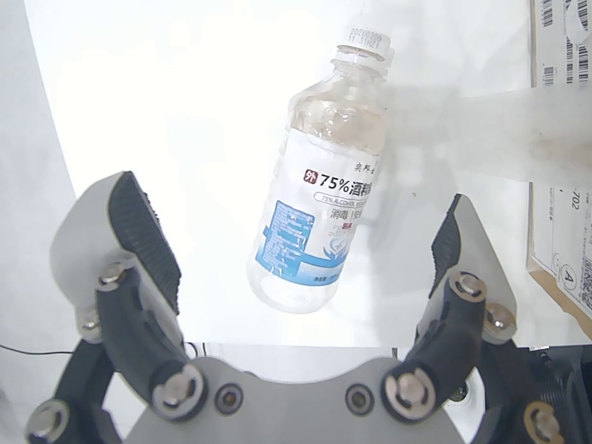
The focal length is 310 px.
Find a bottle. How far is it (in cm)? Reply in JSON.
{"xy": [327, 166], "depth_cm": 16.9}
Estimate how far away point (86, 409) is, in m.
0.07
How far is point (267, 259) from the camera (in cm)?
19.2
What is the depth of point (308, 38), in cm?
21.2
